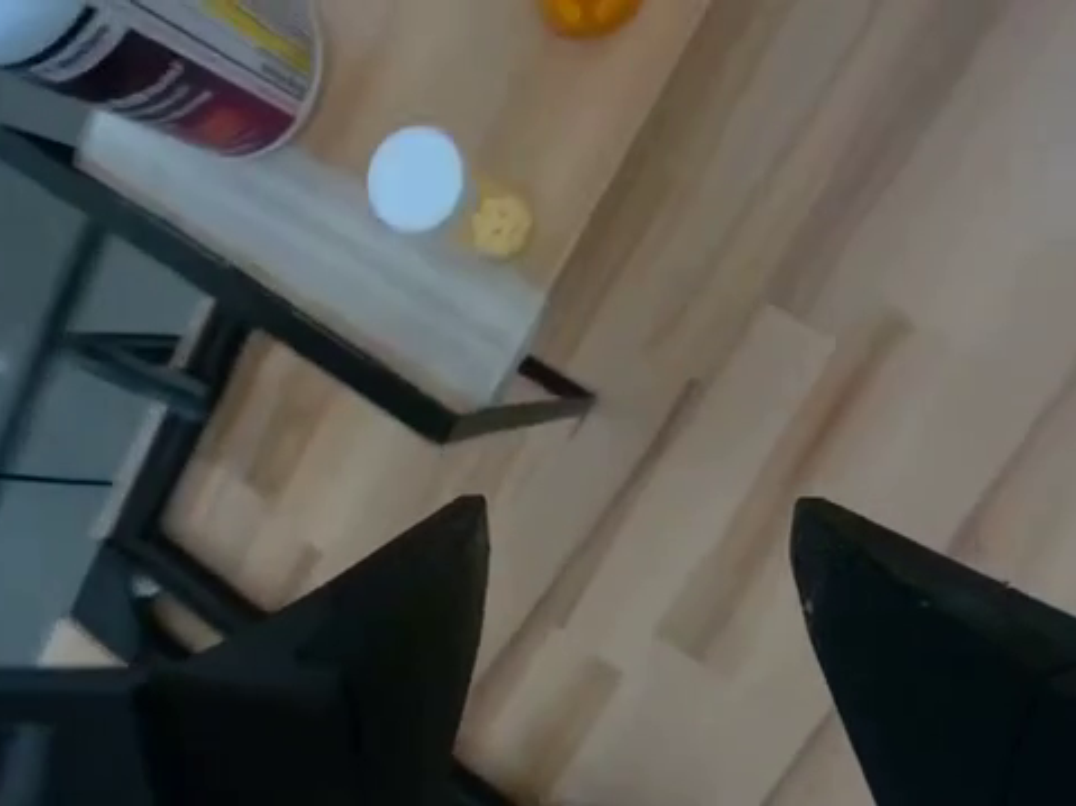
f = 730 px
- Would moving the large white bottle @ (x=203, y=68) rightward in the camera view bring it horizontally closer to the white cap @ (x=416, y=165)?
- yes
- Would rotating the camera to the left push the large white bottle @ (x=203, y=68) further from the centre of view?
- no
